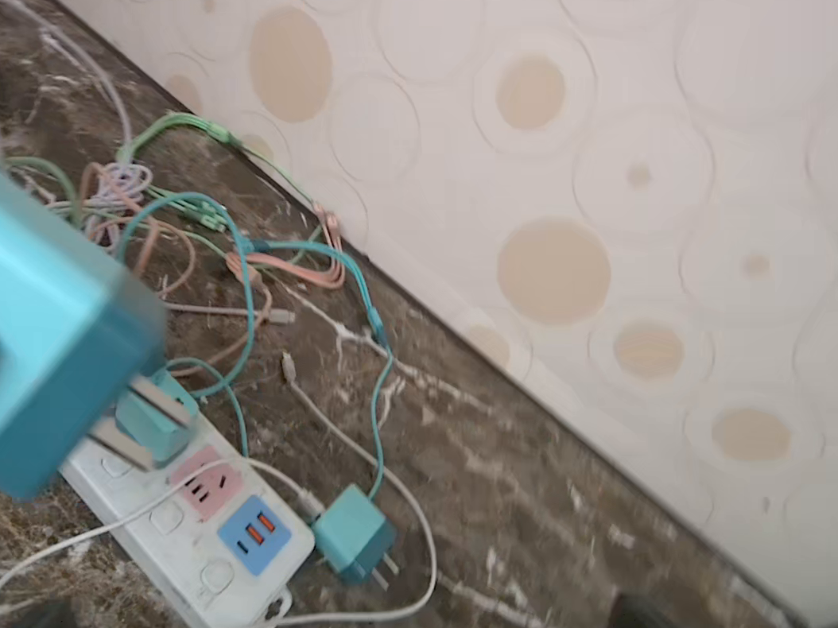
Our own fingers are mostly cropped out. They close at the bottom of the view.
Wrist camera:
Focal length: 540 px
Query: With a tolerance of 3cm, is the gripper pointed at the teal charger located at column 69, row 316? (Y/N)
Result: N
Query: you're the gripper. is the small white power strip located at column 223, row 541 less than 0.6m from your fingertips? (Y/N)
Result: Y
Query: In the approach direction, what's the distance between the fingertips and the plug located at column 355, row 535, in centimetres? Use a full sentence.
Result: The forward offset of the plug located at column 355, row 535 from the gripper's fingertips along the gripper's axis is 18.7cm.
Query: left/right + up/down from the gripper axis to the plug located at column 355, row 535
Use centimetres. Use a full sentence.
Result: Aligning the claw with the plug located at column 355, row 535 in the gripper's frame takes 1.2cm right and 18.4cm down.
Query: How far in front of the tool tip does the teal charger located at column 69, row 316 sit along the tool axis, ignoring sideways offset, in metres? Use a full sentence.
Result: Moving straight along its axis, the tool tip reaches the level of the teal charger located at column 69, row 316 after 0.019m.
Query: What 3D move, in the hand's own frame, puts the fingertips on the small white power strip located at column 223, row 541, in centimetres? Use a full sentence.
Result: The hand-frame displacement from the fingertips to the small white power strip located at column 223, row 541 is 6.5cm left, 15.9cm down and 16.0cm forward.
